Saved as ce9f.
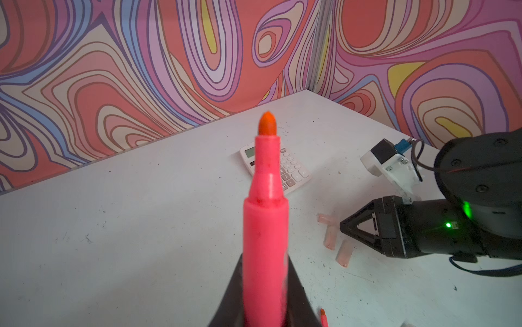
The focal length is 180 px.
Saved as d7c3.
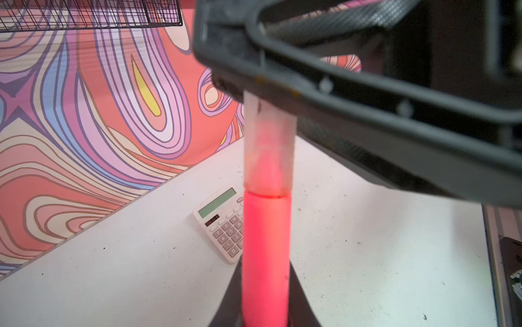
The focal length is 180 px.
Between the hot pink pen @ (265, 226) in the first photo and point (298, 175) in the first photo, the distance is 36.6 cm.
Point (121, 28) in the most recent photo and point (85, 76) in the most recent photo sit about 13.0 cm from each other.
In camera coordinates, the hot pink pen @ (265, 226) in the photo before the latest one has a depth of 5.4 cm.
